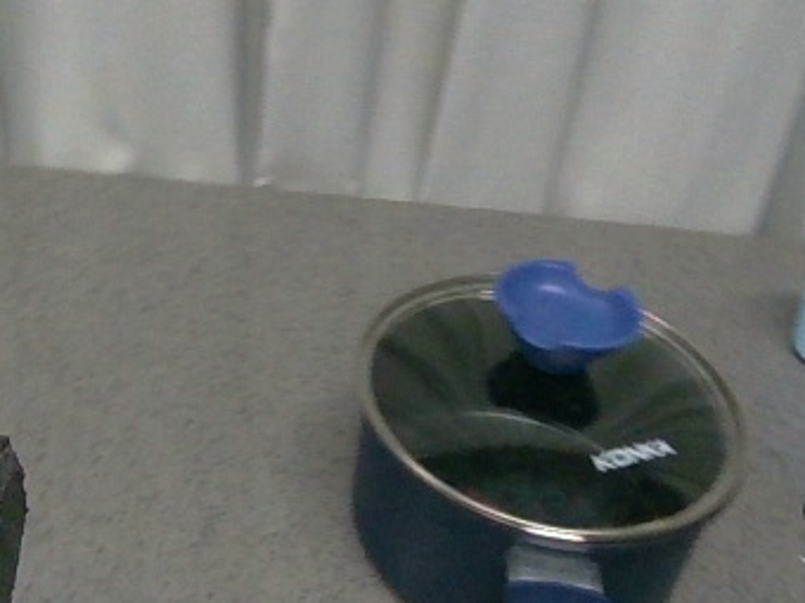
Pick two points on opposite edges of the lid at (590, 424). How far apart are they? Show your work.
True span ≈ 16.3 cm
Edges: (362, 372), (738, 458)
Apparent span = sqrt((738 - 362)^2 + (458 - 372)^2) = 386 px
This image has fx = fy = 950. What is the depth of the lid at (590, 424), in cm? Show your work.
Distance = focal length * true span / apparent span = 950 * 16.3 / 386 = 40.1 cm
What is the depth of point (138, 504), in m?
0.456
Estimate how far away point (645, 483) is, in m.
0.382
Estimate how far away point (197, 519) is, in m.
0.452
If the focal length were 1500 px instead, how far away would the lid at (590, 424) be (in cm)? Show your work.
Distance = focal length * true span / apparent span = 1500 * 16.3 / 386 = 63.3 cm
